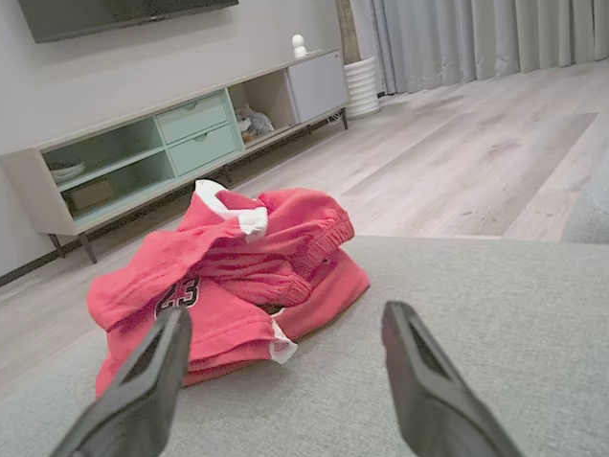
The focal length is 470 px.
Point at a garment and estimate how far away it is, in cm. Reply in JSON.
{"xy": [252, 257], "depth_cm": 34.0}
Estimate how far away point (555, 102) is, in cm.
225.9
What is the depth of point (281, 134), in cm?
270.7
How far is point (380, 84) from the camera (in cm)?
390.5
